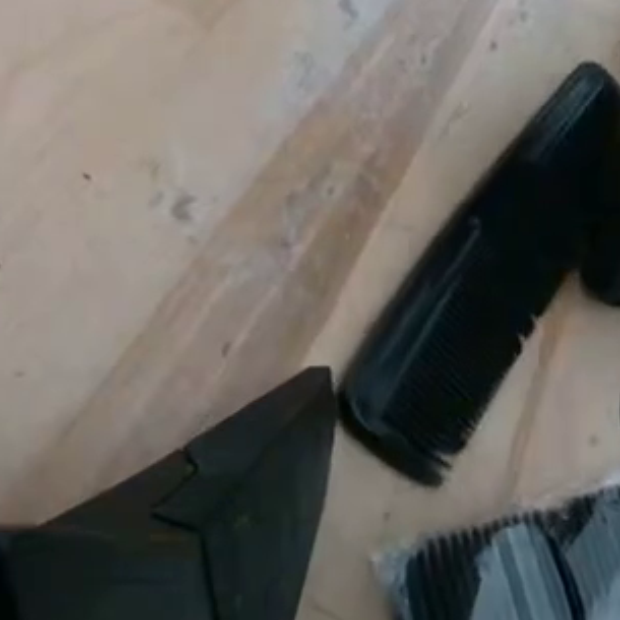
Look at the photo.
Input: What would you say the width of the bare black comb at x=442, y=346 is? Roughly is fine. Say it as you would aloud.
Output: Three centimetres.
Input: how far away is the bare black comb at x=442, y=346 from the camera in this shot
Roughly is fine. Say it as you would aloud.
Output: Thirteen centimetres.
